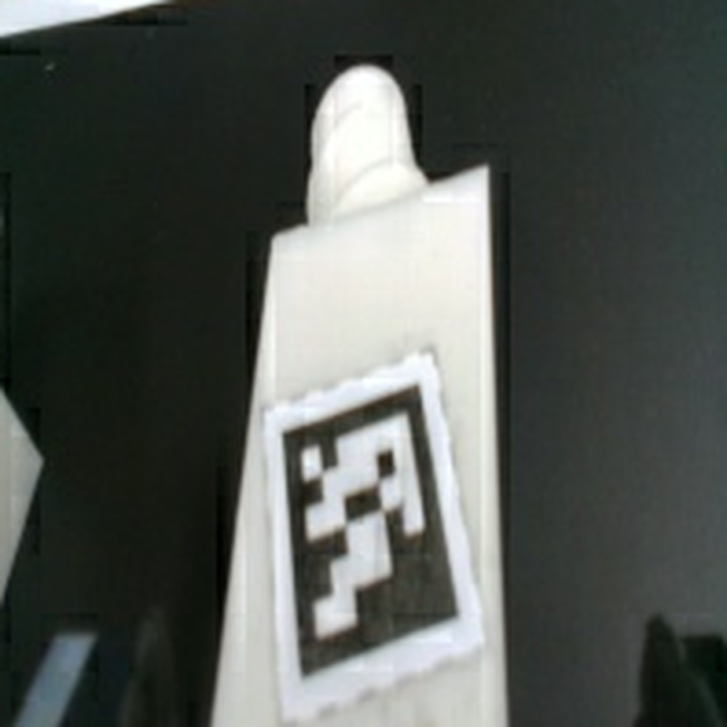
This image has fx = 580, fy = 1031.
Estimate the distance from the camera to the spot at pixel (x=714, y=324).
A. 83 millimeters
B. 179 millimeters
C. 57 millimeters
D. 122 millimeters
D
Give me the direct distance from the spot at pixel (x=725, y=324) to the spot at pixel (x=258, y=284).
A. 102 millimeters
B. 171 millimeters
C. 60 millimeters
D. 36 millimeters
A
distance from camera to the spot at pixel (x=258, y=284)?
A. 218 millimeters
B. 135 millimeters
B
